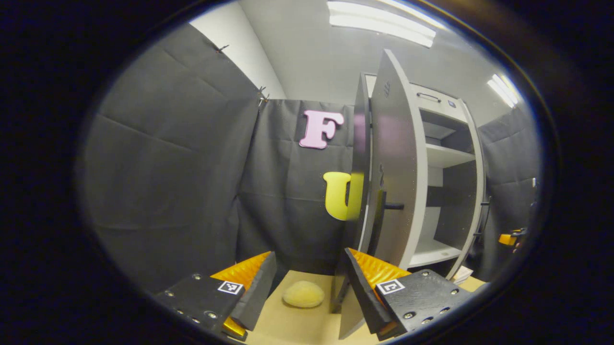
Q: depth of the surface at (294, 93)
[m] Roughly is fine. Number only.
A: 2.32
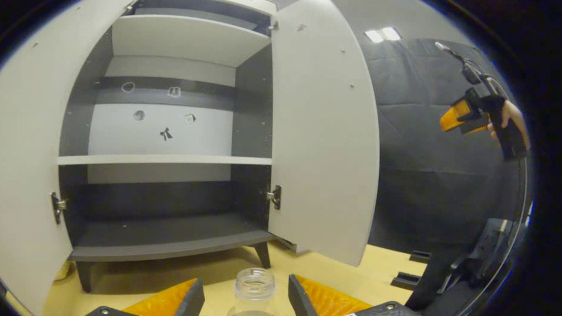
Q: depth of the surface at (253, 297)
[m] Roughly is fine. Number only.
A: 0.14
